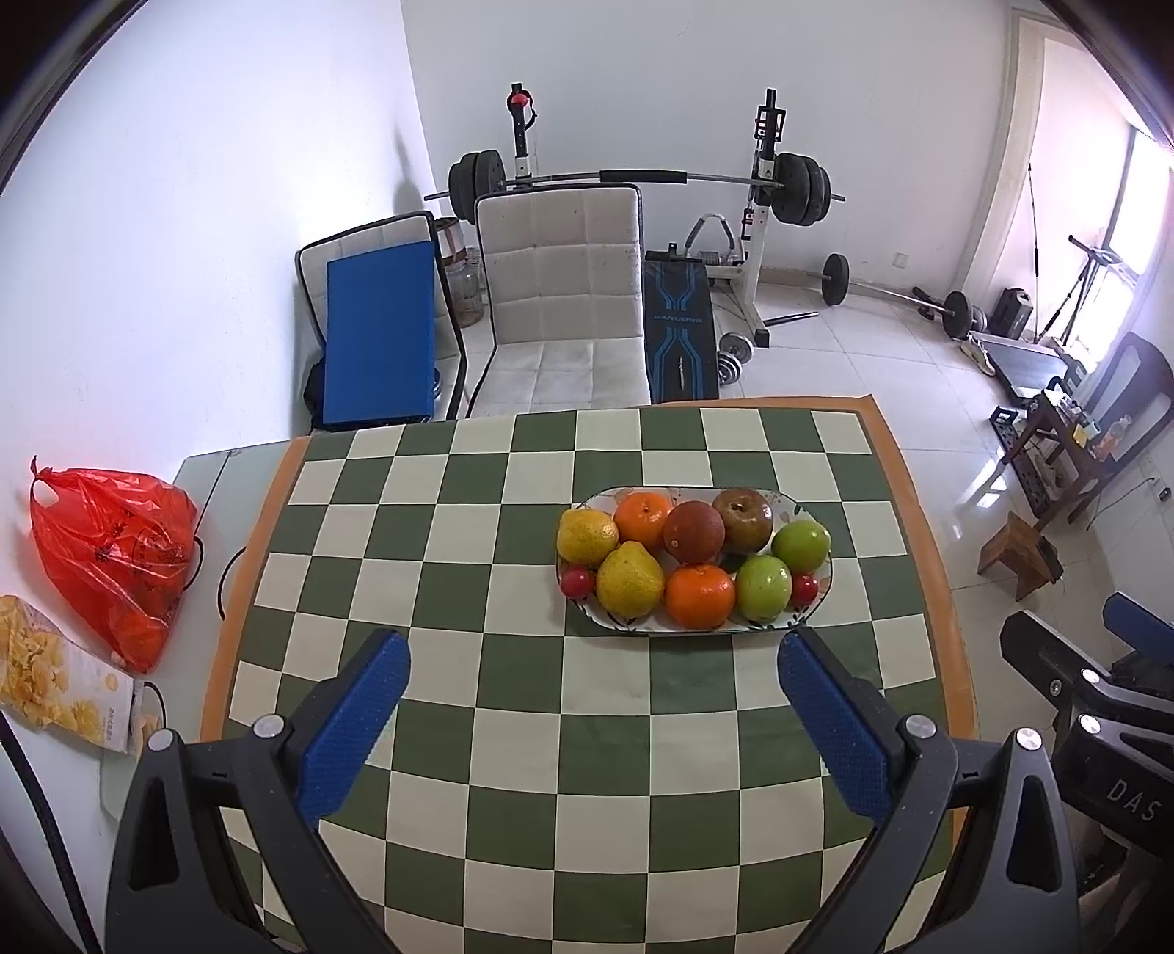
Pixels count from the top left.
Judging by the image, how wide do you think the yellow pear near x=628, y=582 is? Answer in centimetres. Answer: 6 cm.
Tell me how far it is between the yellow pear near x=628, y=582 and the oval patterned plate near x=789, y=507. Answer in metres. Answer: 0.20 m.
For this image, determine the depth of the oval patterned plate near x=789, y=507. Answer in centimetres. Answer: 44 cm.
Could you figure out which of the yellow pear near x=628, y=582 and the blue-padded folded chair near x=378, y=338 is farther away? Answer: The blue-padded folded chair.
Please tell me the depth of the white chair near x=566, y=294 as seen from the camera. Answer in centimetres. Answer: 104 cm.
